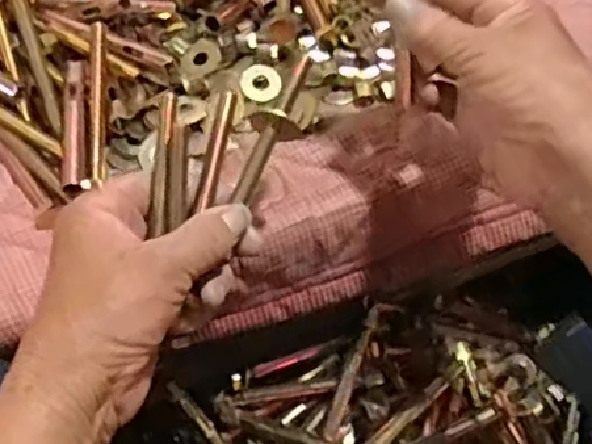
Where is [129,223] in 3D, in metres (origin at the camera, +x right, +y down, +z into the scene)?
(-0.076, 0.001, 0.361)

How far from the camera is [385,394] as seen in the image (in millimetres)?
507

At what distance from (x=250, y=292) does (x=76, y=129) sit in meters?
0.134

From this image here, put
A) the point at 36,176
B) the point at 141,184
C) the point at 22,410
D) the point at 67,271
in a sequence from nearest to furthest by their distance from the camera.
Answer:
the point at 22,410, the point at 67,271, the point at 141,184, the point at 36,176

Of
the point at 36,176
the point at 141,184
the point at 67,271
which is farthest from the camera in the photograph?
the point at 36,176

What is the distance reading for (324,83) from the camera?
1.591 ft

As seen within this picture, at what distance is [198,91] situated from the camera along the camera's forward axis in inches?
18.51

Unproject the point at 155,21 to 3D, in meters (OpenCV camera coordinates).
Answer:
(-0.091, -0.129, 0.513)

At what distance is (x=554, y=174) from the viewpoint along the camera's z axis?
0.347 m

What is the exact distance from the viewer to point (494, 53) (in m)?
0.354

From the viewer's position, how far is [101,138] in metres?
0.448

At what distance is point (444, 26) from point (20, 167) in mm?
243

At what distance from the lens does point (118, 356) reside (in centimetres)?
31.8

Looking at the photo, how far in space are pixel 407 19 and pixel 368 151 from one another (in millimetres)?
101

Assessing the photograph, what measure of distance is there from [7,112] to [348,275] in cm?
21.6

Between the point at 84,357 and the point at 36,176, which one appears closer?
the point at 84,357

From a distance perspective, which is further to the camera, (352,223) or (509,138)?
(352,223)

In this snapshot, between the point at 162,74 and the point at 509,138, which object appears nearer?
the point at 509,138

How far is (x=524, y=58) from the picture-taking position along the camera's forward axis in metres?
0.351

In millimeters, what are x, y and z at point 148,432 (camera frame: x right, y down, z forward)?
(-115, 165, 614)

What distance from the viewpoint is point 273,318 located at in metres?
0.471

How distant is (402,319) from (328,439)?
10.3cm

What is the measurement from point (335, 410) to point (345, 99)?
19.5cm
